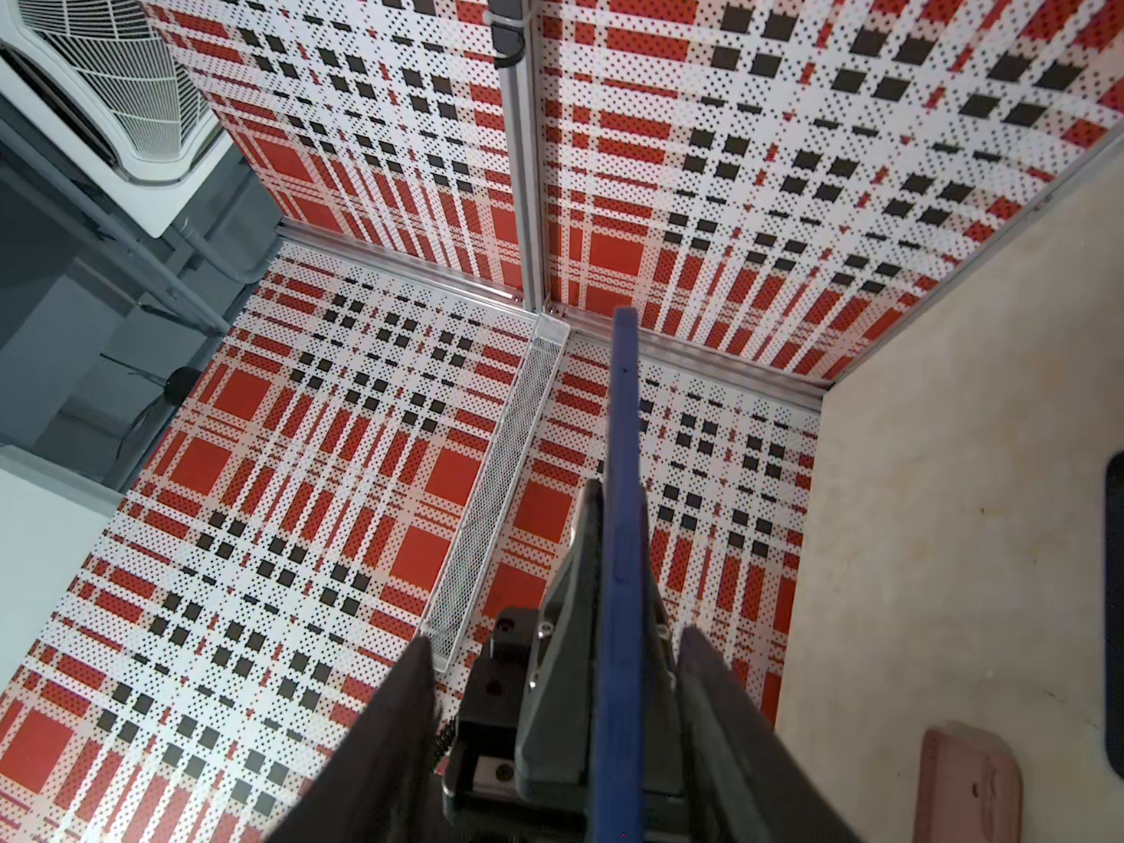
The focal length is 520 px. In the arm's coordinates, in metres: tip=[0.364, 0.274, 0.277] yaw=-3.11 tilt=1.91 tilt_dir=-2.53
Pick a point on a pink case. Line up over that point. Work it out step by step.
Pink case: pixel (971, 784)
Spot straight below the gripper: (591, 691)
Offset right in the image ≈ 0.061 m
Offset up in the image ≈ 0.276 m (measured in the arm's xy plane; from this camera angle, the point appears below the landing spot)
Image right, in the arm's axes = (cos(yaw), sin(yaw)) = (cos(-3.11), sin(-3.11)) = (-1.000, -0.032)
Image up, in the arm's axes = (-sin(yaw), cos(yaw)) = (0.032, -1.000)
Move = offset right * image right + offset up * image up = 0.061 * (-1.000, -0.032) + 0.276 * (0.032, -1.000) = (-0.052, -0.278) m
Goal = tip + move = (0.364, 0.274) + (-0.052, -0.278) = (0.312, -0.004) m
Length of the move = sqrt((-0.052)^2 + (-0.278)^2) = 0.283 m
Lined up to begin with (within 0.02 m)? 0.283 >= 0.02, so no
